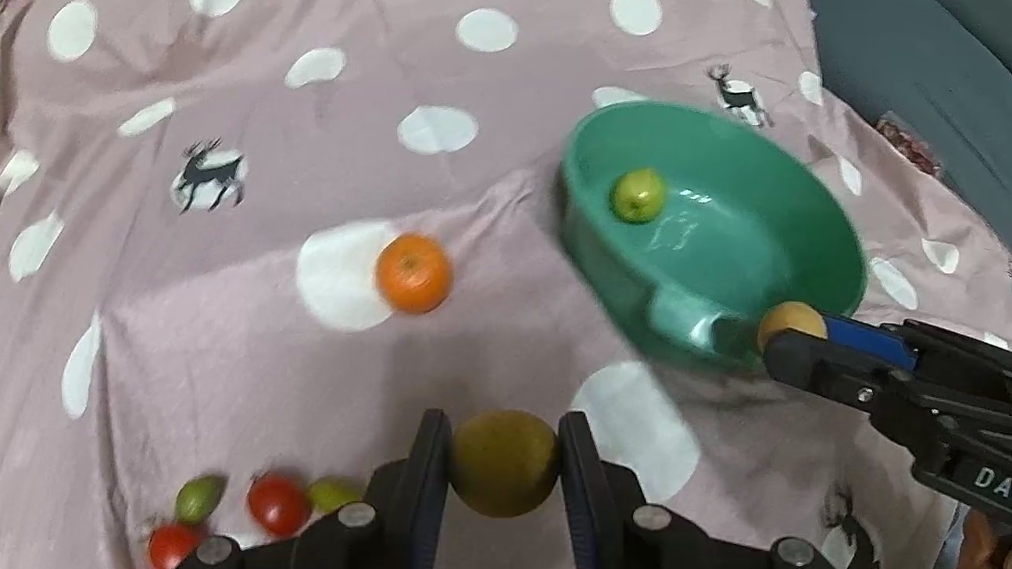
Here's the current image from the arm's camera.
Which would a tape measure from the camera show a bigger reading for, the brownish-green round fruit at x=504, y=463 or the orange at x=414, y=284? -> The orange
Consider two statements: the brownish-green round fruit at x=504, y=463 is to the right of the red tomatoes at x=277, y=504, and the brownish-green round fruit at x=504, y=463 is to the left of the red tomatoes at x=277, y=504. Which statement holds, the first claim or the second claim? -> The first claim
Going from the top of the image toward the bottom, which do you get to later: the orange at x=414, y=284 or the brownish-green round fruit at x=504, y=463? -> The brownish-green round fruit
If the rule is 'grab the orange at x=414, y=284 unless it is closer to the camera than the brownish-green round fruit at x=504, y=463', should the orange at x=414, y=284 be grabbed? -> Yes
